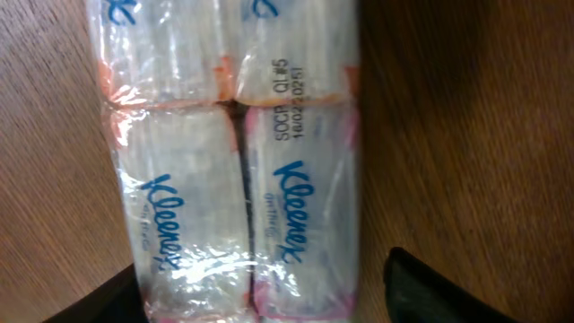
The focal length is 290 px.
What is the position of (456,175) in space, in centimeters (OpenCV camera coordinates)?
(7.9, 0.6, 13.6)

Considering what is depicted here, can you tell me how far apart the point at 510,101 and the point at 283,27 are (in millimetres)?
118

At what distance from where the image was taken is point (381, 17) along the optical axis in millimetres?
121

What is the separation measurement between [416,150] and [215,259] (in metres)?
0.101

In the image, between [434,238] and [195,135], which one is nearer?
[195,135]

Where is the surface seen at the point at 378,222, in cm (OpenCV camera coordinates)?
(4.4, 3.0, 14.2)

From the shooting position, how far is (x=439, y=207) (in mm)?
140

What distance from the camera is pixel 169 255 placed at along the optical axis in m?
0.077

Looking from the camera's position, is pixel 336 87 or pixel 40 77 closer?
pixel 336 87

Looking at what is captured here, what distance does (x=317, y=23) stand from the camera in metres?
0.066

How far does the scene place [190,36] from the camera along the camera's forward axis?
0.065 meters

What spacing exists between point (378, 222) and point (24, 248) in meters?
0.181

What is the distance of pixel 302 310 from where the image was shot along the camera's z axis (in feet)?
0.258

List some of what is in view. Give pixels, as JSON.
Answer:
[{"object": "clear-wrapped Kleenex tissue pack", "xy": [238, 161]}]

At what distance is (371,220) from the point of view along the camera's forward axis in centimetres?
14.2

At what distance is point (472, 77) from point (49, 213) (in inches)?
8.28

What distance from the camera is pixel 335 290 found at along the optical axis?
0.260ft

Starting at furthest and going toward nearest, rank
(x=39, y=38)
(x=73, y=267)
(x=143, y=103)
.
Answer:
1. (x=73, y=267)
2. (x=39, y=38)
3. (x=143, y=103)
